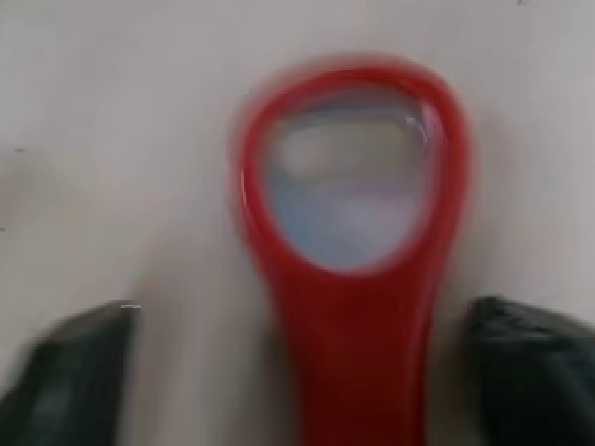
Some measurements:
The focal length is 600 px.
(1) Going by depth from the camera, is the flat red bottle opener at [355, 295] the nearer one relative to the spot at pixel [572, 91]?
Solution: Yep.
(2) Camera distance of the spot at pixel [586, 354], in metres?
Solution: Looks like 0.074 metres.
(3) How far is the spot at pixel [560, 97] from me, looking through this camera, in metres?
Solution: It's about 0.121 metres away.
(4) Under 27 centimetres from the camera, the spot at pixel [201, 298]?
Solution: Yep.
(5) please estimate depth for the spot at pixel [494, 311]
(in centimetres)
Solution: Depth: 9.6 centimetres.
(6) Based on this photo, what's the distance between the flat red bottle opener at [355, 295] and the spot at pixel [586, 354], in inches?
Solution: That's roughly 1.4 inches.
